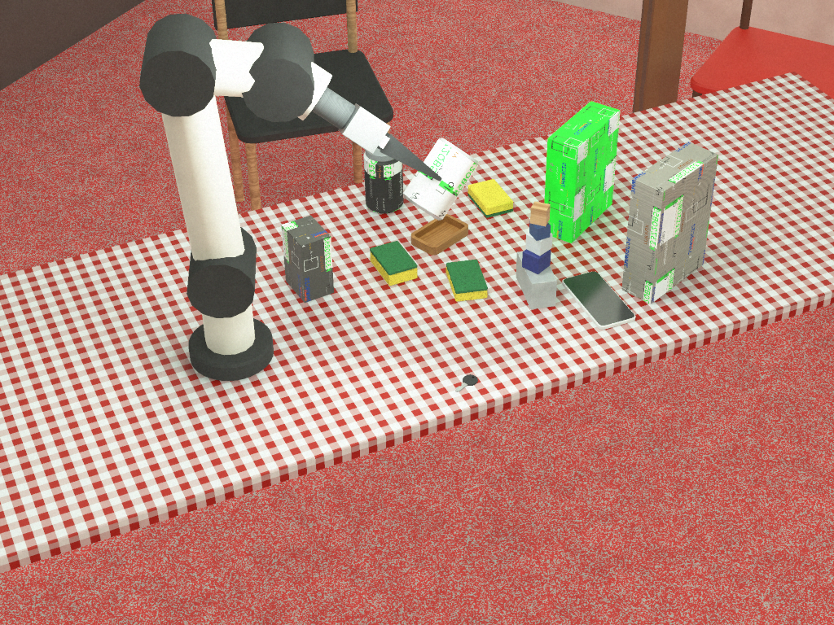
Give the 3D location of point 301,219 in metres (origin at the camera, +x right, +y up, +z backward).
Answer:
(-0.203, 0.164, -2.535)

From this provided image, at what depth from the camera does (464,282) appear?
8.367ft

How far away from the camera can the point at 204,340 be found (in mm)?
2412

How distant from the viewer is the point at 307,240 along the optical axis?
8.148 feet

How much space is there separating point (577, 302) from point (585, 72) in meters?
2.73

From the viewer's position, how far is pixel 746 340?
154.38 inches

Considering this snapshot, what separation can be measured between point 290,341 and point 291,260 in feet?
0.52

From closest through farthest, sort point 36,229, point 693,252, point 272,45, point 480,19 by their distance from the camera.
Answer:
point 272,45, point 693,252, point 36,229, point 480,19

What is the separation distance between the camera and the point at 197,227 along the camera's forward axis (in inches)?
87.72

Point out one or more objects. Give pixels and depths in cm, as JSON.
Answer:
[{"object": "jar", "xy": [383, 182], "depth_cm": 271.8}]

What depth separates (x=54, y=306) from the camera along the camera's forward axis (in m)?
2.55

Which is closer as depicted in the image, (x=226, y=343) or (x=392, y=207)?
(x=226, y=343)

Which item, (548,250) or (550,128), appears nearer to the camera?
(548,250)

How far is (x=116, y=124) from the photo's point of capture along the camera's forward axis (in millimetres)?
4869

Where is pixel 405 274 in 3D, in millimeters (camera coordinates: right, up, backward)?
(-21, 68, -2583)

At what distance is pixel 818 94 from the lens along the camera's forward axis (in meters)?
3.11

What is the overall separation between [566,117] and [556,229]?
7.410 feet

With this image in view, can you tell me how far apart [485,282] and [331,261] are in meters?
0.28
